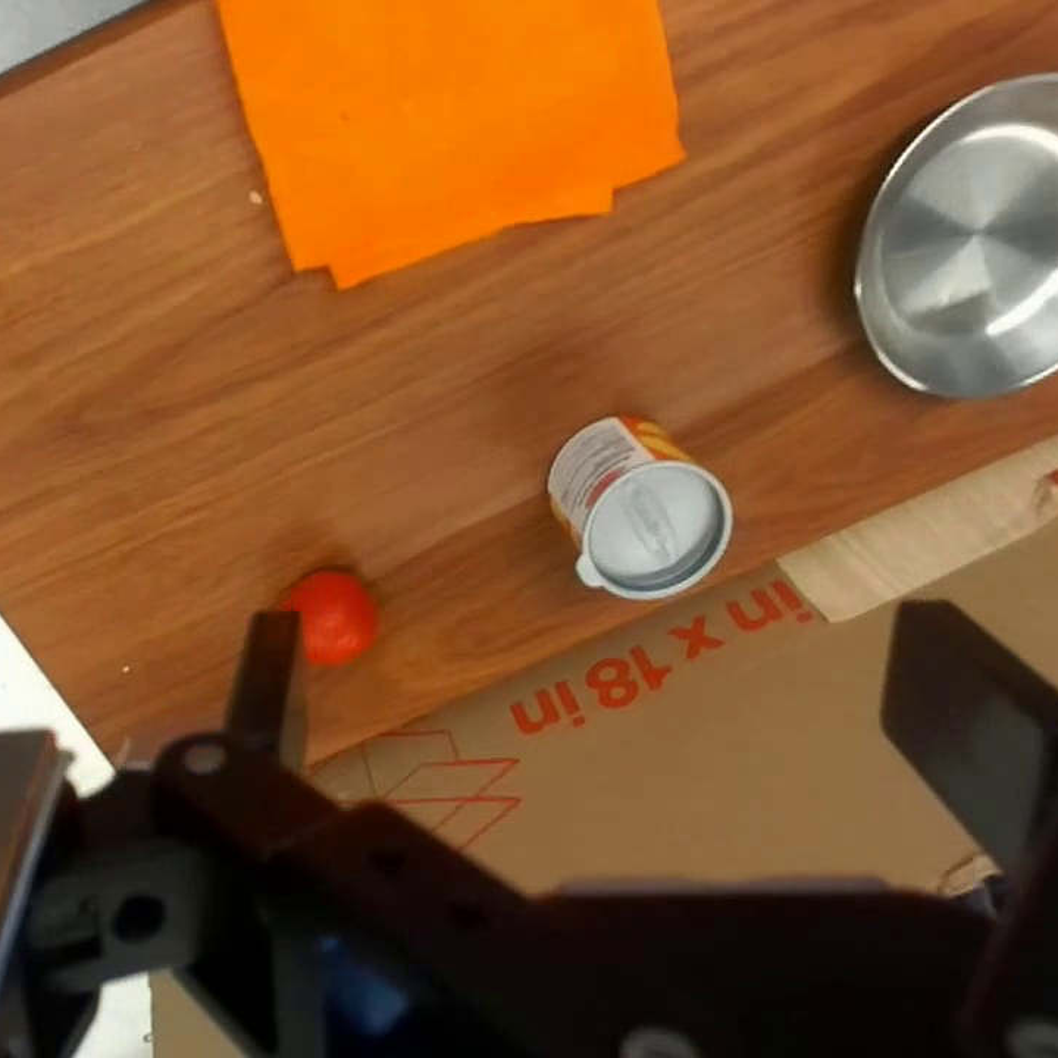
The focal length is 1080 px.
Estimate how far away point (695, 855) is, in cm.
47.3
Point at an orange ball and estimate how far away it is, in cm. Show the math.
Position in the image: (332, 604)
Opposite edges: (314, 571), (352, 659)
Span in pixels = √((352 - 314)² + (659 - 571)²) = 96 px
Real span ≈ 4.3 cm
Distance = focal length · real span / span in pixels = 1080 · 4.3 / 96 = 48.4 cm
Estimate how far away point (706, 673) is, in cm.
53.9
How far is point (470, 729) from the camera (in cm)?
55.6
